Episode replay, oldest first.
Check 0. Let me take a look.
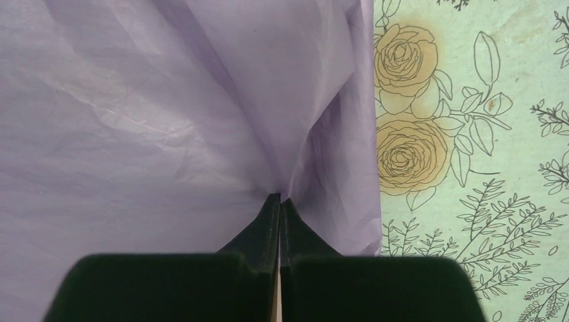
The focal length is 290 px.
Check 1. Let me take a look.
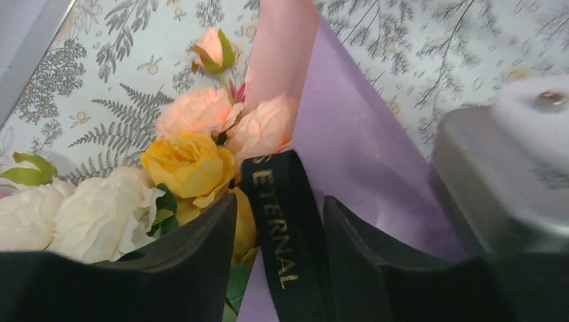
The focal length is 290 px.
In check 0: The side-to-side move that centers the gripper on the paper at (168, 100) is 5.3cm left.
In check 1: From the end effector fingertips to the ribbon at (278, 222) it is 1.3cm.
